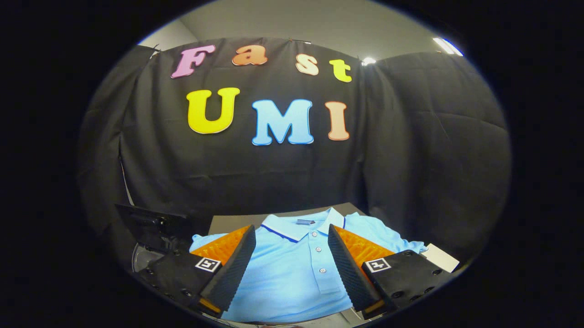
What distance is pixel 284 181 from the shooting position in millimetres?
889

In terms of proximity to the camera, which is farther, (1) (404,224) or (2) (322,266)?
(1) (404,224)

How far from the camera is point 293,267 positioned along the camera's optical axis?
16.6 cm

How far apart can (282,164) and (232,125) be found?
15.38 inches

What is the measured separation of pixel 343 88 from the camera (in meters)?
0.897

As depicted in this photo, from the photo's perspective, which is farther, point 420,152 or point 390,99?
point 390,99

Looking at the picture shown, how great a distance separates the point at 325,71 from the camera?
0.838 meters

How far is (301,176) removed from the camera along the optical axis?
2.999 ft

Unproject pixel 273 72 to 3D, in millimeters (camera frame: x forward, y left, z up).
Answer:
(744, 138, 710)

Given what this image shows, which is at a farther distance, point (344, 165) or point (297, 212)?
point (344, 165)

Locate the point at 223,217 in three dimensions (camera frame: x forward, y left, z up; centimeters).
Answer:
(29.4, 16.0, -12.1)

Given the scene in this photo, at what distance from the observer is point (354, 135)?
3.191 ft

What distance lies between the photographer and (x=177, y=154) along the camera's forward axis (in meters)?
0.644

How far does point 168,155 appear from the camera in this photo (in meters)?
0.612

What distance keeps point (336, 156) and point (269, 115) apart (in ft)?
1.683

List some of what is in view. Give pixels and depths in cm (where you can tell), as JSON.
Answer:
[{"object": "dark open lid", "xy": [153, 225]}, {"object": "light blue polo shirt", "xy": [296, 269], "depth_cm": 16.4}, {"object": "desk", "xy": [232, 222], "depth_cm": 28.1}]

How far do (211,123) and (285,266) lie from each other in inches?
33.14

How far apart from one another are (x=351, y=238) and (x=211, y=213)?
90.0 centimetres
